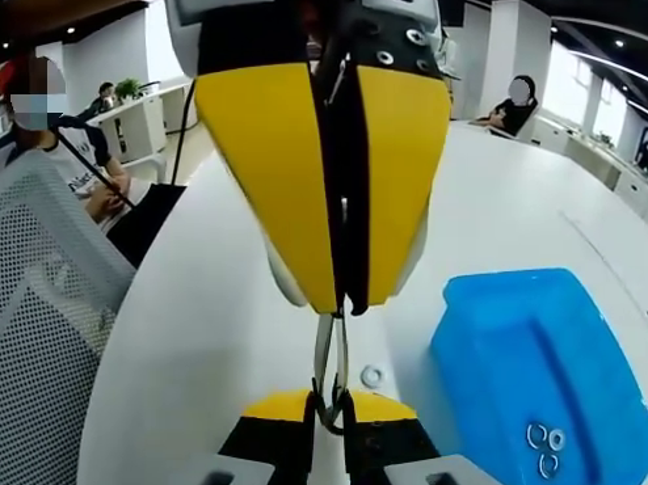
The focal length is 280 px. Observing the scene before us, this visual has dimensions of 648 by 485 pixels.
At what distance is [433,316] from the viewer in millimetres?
183

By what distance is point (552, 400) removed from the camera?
0.116 meters

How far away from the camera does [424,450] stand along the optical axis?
57mm

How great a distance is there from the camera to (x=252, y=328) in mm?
174

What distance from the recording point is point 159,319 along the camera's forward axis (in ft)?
0.571

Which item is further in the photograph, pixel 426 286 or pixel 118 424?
pixel 426 286

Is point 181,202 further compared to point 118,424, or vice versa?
point 181,202

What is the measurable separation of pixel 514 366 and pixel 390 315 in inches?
3.92

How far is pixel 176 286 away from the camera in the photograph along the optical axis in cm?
20.1

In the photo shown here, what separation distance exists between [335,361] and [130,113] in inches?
143.73

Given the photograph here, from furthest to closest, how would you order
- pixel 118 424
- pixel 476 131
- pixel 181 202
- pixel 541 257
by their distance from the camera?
pixel 476 131 > pixel 181 202 > pixel 541 257 > pixel 118 424

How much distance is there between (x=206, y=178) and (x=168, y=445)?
335 millimetres

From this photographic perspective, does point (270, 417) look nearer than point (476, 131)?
Yes

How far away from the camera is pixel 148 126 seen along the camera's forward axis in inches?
103.01

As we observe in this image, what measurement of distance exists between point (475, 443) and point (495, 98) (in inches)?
178.91

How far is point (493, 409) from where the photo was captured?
0.283ft

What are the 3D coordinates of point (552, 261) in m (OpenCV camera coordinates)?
(0.261, 0.015, 0.238)

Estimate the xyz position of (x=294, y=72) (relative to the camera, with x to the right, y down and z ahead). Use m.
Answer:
(-0.005, -0.031, 0.043)

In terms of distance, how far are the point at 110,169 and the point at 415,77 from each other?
0.988 metres

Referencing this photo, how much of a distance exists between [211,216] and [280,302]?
0.473ft

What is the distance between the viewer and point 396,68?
47 mm

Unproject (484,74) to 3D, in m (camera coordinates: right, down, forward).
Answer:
(2.449, -2.716, 3.224)

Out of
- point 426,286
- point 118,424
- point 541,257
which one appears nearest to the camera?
point 118,424
